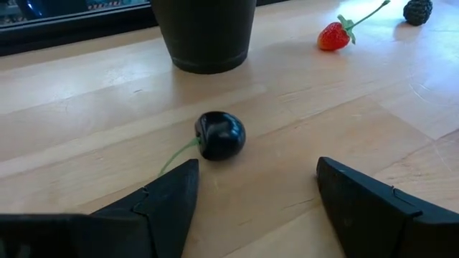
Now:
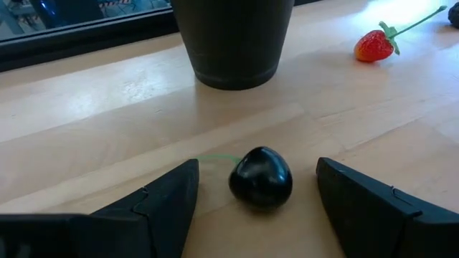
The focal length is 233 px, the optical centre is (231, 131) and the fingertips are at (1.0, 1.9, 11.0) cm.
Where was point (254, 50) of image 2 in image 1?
[222, 36]
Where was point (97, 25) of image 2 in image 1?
[82, 16]
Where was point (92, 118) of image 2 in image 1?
[75, 97]
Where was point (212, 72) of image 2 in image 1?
[187, 57]
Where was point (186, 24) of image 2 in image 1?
[163, 13]
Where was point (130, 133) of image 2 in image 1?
[110, 110]
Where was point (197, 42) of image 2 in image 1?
[173, 30]
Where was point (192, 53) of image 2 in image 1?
[168, 40]
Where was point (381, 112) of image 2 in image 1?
[334, 90]
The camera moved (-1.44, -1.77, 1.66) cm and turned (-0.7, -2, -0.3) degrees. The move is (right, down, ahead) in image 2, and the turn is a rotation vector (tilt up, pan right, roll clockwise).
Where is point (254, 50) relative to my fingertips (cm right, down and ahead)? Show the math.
Match in image 1: (222, 36)
Lens distortion: small
With the camera's turn undone = (222, 36) rotated by (0.7, 2, 0.3) degrees = (231, 33)
Disparity in x = 231 - 254 = -23 px
Pixels from centre = 231 - 231 = 0 px
Depth = (focal length · move right - pixels from centre · move ahead) / disparity = (233 · (-1.44) - 0 · 1.66) / (-23) = (-335.52 - 0) / (-23) = -335.52 / (-23) = 14.6 cm
Right of the camera = (x - centre x) · depth / focal length = (254 - 231) · 14.6 / 233 = 1.4 cm
Down from the camera = (y - centre y) · depth / focal length = (50 - 131) · 14.6 / 233 = -5.1 cm
Offset = (right, down, depth) - fingertips = (1.4, -5.1, 14.6) - (1.0, 1.9, 11.0) = (0.4, -7.0, 3.6) cm
Would closing now pinch that exact spot? no
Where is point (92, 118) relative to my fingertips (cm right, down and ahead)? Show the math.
Match in image 1: (75, 97)
Lens distortion: small
With the camera's turn undone = (75, 97) rotated by (0.7, 2, 0.3) degrees = (86, 94)
Disparity in y = 94 - 118 = -24 px
Pixels from centre = 94 - 131 = -37 px
Depth = (focal length · move down - pixels from centre · move ahead) / disparity = (233 · (-1.77) - (-37) · 1.66) / (-24) = (-412.41 - (-61.42)) / (-24) = -350.99 / (-24) = 14.6 cm
Right of the camera = (x - centre x) · depth / focal length = (92 - 231) · 14.6 / 233 = -8.7 cm
Down from the camera = (y - centre y) · depth / focal length = (118 - 131) · 14.6 / 233 = -0.8 cm
Offset = (right, down, depth) - fingertips = (-8.7, -0.8, 14.6) - (1.0, 1.9, 11.0) = (-9.7, -2.7, 3.6) cm
Would closing now pinch that exact spot? no
